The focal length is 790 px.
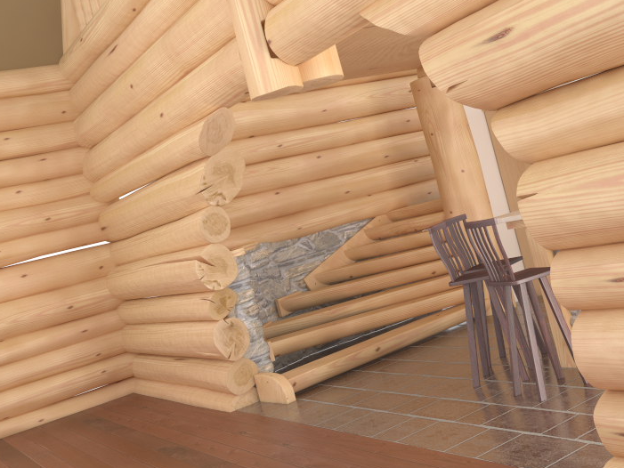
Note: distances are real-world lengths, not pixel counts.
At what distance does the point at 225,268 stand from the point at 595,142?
4738 mm

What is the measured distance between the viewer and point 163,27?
743 centimetres

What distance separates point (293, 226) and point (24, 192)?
3411 mm

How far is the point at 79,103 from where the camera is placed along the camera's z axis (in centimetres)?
1006

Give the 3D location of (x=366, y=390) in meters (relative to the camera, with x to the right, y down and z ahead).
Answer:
(0.49, 1.41, 7.18)

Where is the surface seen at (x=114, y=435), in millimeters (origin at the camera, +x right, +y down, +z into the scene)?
(-1986, 2023, 8038)

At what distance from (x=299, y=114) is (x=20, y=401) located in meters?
4.86

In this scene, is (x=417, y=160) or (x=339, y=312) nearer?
(x=339, y=312)

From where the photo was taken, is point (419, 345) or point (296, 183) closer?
point (419, 345)

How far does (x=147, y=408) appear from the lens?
354 inches

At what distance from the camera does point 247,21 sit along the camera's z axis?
225 inches

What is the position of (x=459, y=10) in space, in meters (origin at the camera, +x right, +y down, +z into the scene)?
(0.78, -1.18, 4.10)

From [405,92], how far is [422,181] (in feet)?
4.04

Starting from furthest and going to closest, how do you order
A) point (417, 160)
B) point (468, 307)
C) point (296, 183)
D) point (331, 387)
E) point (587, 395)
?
point (417, 160)
point (296, 183)
point (331, 387)
point (468, 307)
point (587, 395)

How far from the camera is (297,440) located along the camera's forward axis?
6.13 meters

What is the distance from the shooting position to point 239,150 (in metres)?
9.37

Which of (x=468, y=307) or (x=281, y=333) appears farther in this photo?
(x=281, y=333)

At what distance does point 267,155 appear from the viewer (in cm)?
957

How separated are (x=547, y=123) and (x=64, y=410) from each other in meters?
7.91

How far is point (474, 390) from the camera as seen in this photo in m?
6.25

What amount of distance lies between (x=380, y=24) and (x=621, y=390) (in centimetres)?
238

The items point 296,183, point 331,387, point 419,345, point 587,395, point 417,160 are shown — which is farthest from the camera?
point 417,160

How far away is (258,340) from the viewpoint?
7981 millimetres
